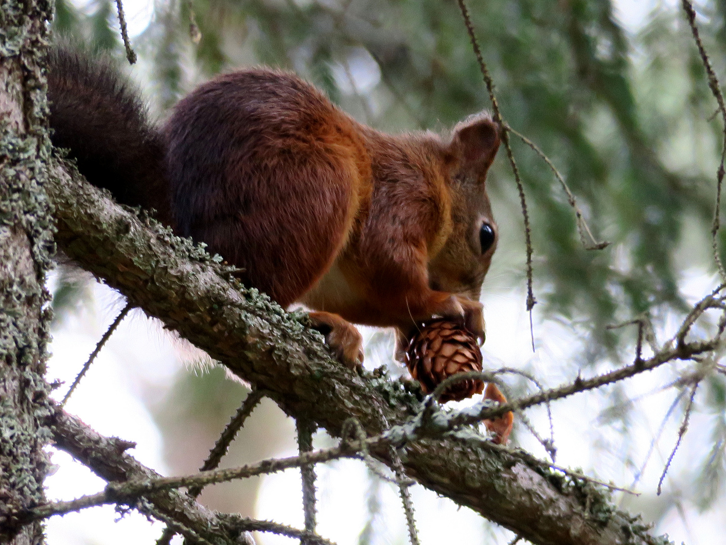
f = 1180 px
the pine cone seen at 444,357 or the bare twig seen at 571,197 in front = bare twig
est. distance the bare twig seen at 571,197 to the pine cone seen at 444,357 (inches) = 5.7
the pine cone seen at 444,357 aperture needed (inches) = 1.4
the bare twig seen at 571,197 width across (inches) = 0.1
